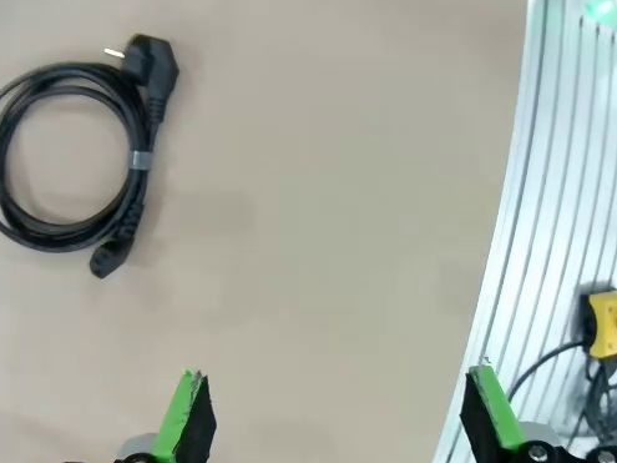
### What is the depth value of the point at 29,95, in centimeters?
30.1 centimeters

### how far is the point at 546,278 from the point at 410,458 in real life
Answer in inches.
11.8 inches

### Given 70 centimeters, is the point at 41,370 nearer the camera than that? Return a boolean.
true

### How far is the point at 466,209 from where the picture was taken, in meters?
0.346 meters

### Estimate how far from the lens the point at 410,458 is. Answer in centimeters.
36.9 centimeters

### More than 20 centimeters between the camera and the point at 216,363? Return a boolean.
true

